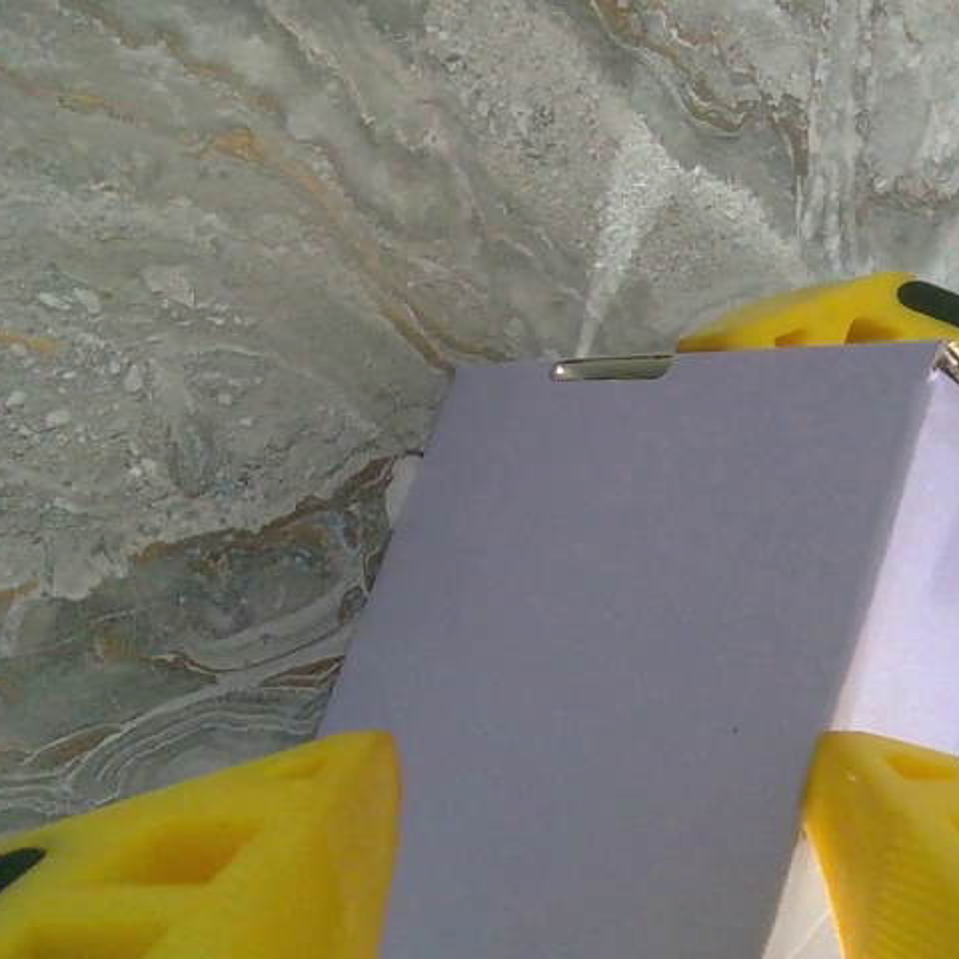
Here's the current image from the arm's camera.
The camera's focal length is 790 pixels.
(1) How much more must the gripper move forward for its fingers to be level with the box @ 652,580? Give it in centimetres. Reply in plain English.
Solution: Measured along the approach axis, the fingertips are short of the box @ 652,580 by 3.6 cm.
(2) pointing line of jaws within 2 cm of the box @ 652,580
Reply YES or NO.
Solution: YES.
